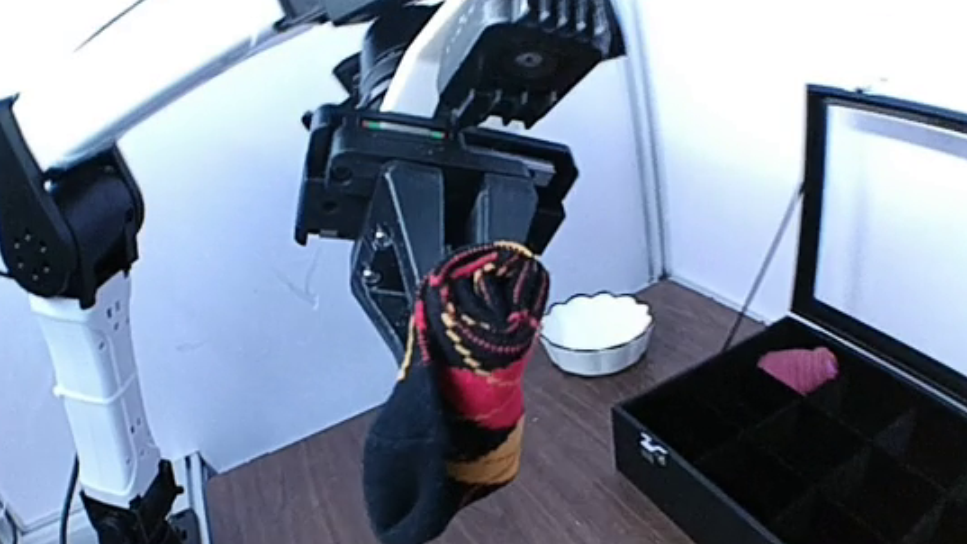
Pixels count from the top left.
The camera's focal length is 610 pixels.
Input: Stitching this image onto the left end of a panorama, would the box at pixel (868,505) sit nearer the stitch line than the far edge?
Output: yes
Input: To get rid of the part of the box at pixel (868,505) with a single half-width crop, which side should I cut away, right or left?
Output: right
